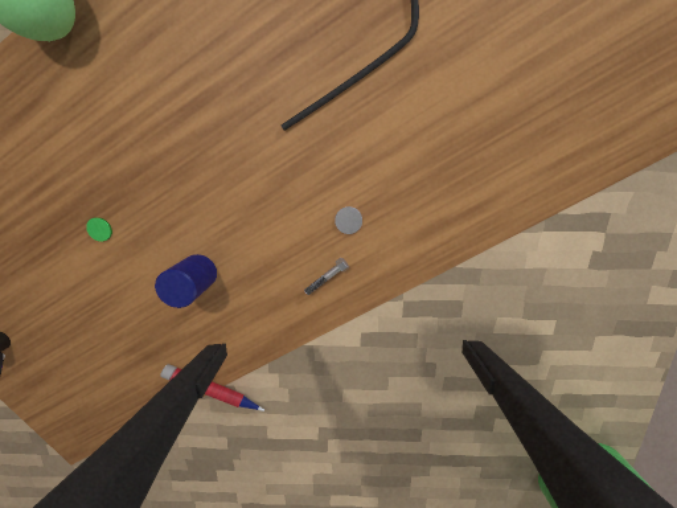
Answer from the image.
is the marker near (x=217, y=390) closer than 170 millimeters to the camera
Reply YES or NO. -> NO
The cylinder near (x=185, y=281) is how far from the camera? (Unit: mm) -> Roughly 203 millimeters from the viewpoint.
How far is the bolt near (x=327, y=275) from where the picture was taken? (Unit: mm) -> Roughly 232 millimeters.
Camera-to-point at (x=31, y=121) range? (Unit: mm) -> I'd say 212 millimeters.
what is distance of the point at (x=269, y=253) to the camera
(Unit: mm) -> Its depth is about 235 millimeters.
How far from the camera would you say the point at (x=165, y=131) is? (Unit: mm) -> Roughly 212 millimeters.
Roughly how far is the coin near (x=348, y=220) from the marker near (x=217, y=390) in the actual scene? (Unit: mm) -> ~183 millimeters
